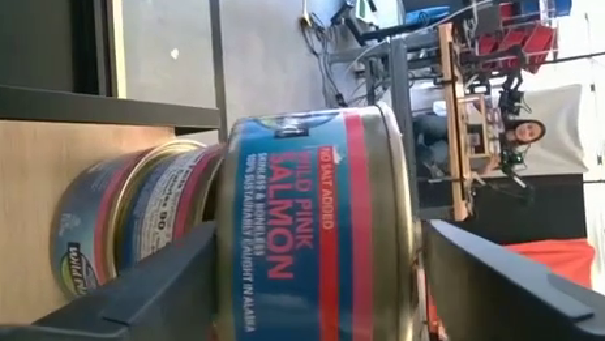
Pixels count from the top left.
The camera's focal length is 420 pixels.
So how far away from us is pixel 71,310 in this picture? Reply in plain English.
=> 0.06 metres from the camera.
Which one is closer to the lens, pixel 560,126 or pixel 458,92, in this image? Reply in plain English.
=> Pixel 458,92 is nearer.
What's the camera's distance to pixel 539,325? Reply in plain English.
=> Somewhere near 0.07 metres.
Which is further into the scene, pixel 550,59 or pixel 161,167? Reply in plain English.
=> My answer is pixel 550,59.
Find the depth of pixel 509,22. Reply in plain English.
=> I'd estimate 3.92 metres.
